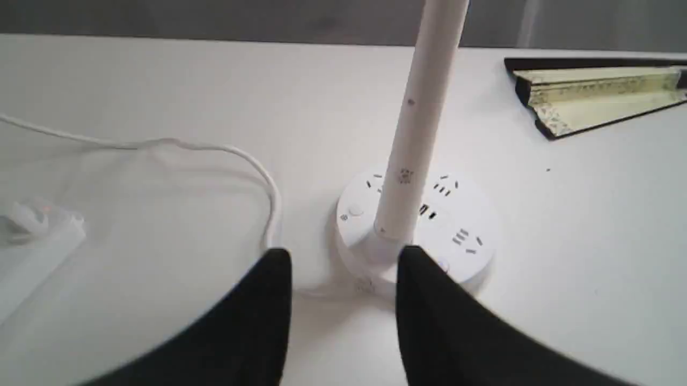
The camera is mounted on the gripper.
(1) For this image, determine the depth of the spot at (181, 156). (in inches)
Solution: 20.6 inches
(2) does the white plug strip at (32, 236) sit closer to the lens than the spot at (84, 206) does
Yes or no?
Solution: yes
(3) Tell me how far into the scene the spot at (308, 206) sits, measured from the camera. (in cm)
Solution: 47.8 centimeters
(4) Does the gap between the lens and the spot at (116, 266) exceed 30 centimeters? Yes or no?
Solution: yes
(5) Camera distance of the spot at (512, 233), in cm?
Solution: 45.7 centimeters
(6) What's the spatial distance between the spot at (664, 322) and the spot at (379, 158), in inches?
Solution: 11.4 inches
